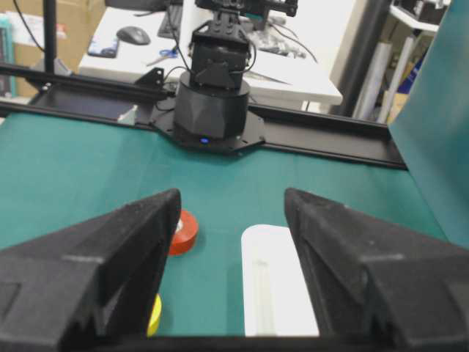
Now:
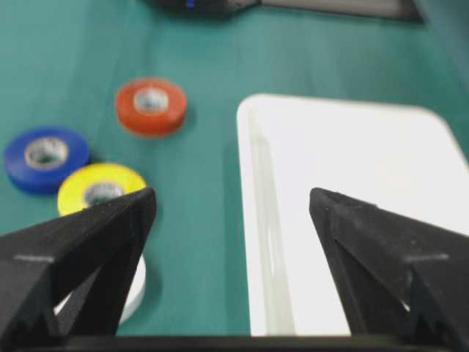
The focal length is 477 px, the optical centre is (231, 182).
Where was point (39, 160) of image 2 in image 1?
hidden
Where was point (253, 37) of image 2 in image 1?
[257, 173]
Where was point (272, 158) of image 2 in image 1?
[270, 279]
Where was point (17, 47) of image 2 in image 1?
[55, 171]
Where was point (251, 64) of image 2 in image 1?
[254, 196]
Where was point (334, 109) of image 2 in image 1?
hidden
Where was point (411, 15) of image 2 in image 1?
[393, 159]
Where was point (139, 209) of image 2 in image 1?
on the gripper
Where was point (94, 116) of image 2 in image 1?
hidden
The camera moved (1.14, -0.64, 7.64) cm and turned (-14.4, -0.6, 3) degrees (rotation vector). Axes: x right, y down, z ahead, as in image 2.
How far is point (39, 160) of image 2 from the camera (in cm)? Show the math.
Same point in image 1: hidden, so can't triangulate
Estimated depth ≈ 44.1 cm
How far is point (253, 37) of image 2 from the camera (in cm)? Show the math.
Same point in image 1: (257, 173)
Lens distortion: small
With the camera's turn undone = (257, 173) rotated by (14.4, 0.6, -3) degrees = (259, 48)
Shift in y = 48 − 37 = 11 px
Pixels from centre = 48 − 182 = -134 px
Depth = (focal length × move down − pixels from centre × move ahead) / shift = (477 × (-0.64) − (-134) × 7.64) / 11 = (-305.28 − (-1023.76)) / 11 = 718.48 / 11 = 65.3 cm
